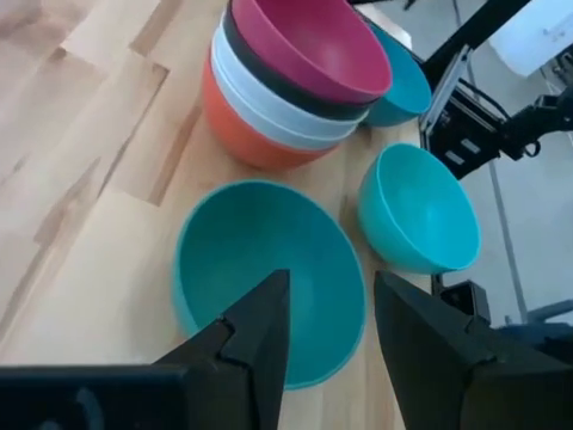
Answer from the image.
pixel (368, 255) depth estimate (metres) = 0.422
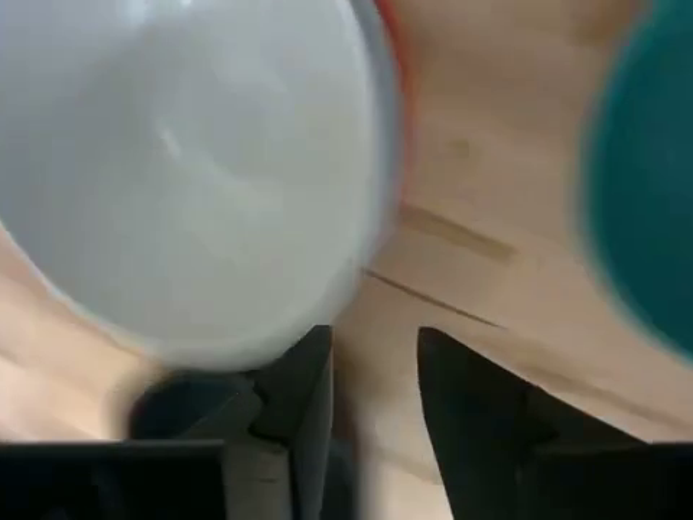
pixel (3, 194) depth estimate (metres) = 0.154
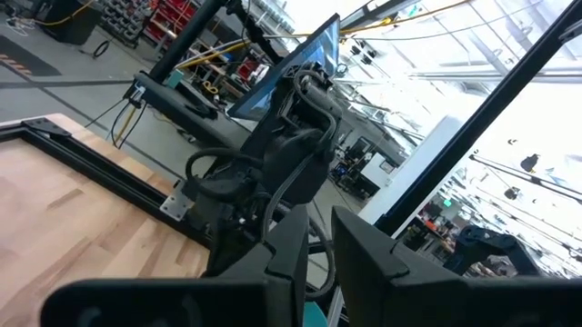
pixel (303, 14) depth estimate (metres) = 4.053
